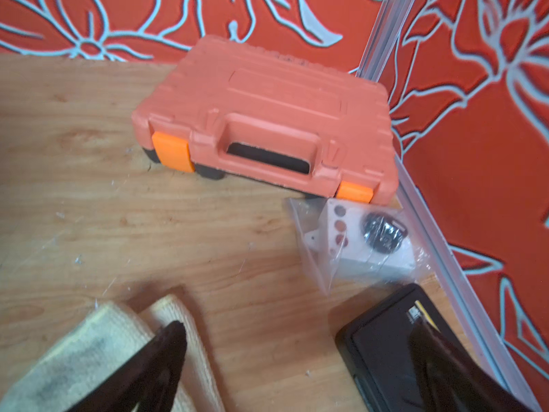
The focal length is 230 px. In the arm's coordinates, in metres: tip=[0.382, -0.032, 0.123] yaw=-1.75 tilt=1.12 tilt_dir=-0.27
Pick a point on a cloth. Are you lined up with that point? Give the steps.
Cloth: at (69, 356)
Going straight down, the gripper lands at: (274, 358)
Error right in the picture ≈ -0.128 m
Error up in the picture ≈ -0.004 m
Picture right, in the arm's axes = (cos(yaw), sin(yaw)) = (cos(-1.75), sin(-1.75)) = (-0.178, -0.984)
Picture up, in the arm's axes = (-sin(yaw), cos(yaw)) = (0.984, -0.178)
Move = error right × picture right + error up × picture up = -0.128 × (-0.178, -0.984) + (-0.004) × (0.984, -0.178) = (0.019, 0.127) m
Goal = tip + move = (0.382, -0.032) + (0.019, 0.127) = (0.401, 0.095) m
Distance to move = √(0.019² + 0.127²) = 0.128 m
Lined up (within 0.02 m)? 0.128 ≥ 0.02, so no
